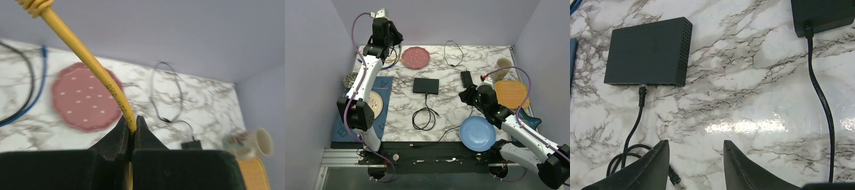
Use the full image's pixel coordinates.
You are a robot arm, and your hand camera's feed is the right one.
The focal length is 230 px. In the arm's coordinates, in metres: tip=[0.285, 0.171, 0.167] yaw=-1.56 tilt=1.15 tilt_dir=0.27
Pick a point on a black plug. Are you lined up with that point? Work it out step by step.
Black plug: at (642, 91)
Spot straight below the gripper: (760, 154)
Error right in the image ≈ -0.179 m
Error up in the image ≈ 0.102 m
Image right, in the arm's axes = (cos(yaw), sin(yaw)) = (cos(-1.56), sin(-1.56)) = (0.011, -1.000)
Image up, in the arm's axes = (-sin(yaw), cos(yaw)) = (1.000, 0.011)
Move = error right · image right + error up · image up = -0.179 · (0.011, -1.000) + 0.102 · (1.000, 0.011) = (0.100, 0.180) m
New position = tip + move = (0.285, 0.171) + (0.100, 0.180) = (0.385, 0.351) m
Distance to move = √(0.100² + 0.180²) = 0.206 m
Lined up (within 0.02 m)? 0.206 ≥ 0.02, so no
